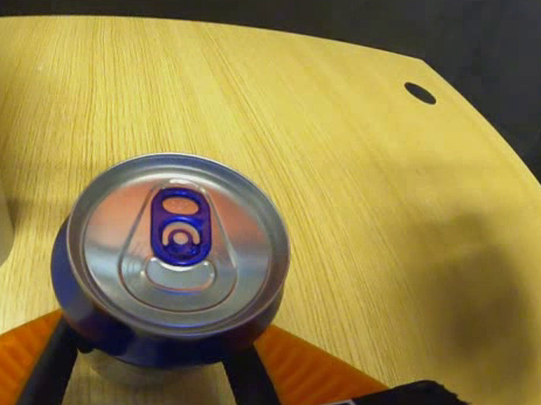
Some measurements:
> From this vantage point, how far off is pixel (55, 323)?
11.5 centimeters
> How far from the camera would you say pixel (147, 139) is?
29.3 centimeters
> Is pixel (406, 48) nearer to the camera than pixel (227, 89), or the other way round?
pixel (227, 89)
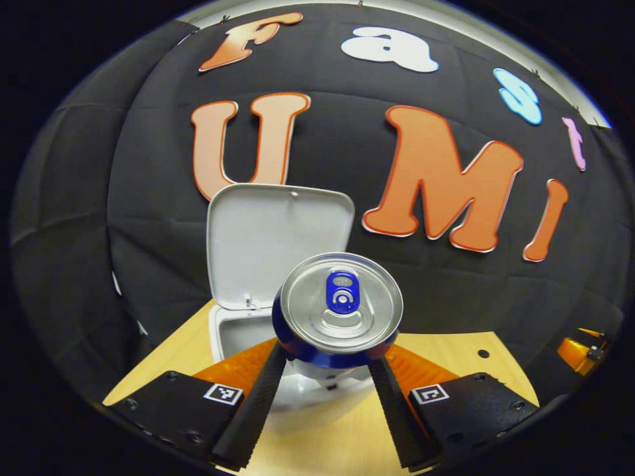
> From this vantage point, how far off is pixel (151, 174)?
41.0 centimeters
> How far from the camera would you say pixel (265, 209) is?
24.7 centimeters
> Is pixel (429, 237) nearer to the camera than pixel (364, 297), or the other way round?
pixel (364, 297)
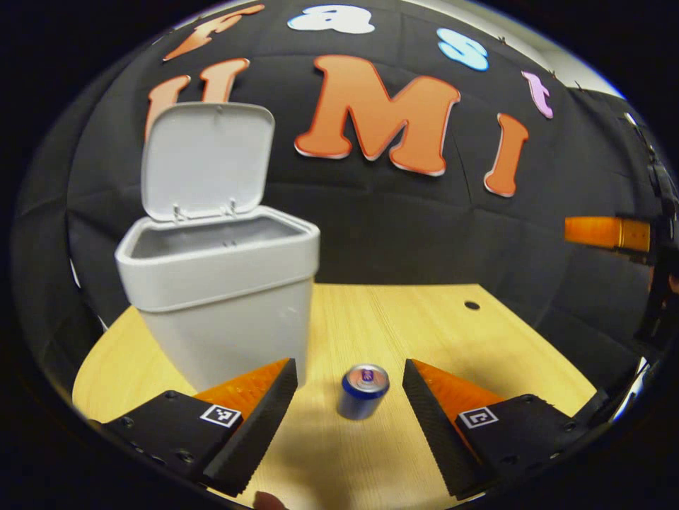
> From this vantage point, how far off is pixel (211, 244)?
35.4 centimeters
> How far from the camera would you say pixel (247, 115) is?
28.9 centimeters
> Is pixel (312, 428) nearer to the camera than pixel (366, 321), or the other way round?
pixel (312, 428)
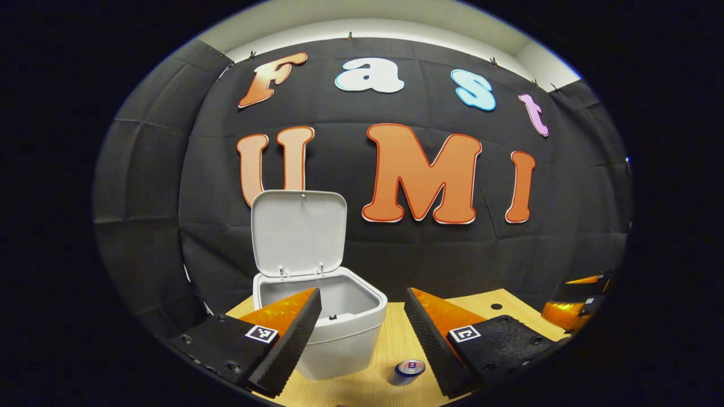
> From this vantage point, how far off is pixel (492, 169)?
50.7 centimeters
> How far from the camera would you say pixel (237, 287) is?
61.3 centimeters
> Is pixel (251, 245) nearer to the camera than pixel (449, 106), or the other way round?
pixel (449, 106)
